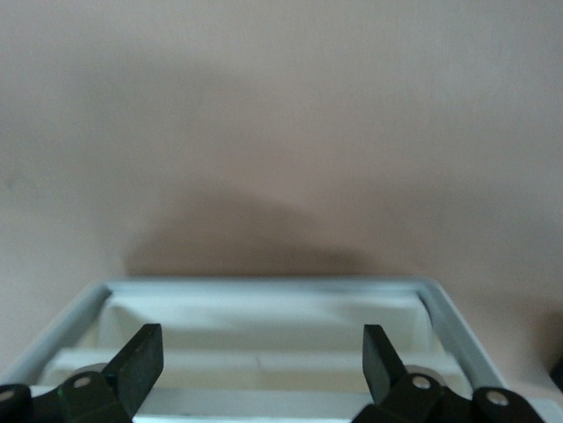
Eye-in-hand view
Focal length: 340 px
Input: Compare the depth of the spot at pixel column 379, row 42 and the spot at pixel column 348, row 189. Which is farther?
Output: For the spot at pixel column 379, row 42 versus the spot at pixel column 348, row 189, the deeper object is the spot at pixel column 348, row 189.
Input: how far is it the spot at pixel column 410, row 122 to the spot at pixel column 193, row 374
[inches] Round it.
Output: The 3D distance between the spot at pixel column 410, row 122 and the spot at pixel column 193, row 374 comes to 9 inches.
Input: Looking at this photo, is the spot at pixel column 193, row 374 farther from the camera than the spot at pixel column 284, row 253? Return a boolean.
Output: False
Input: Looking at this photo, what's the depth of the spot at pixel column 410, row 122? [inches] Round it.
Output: The range from the camera to the spot at pixel column 410, row 122 is 9 inches.
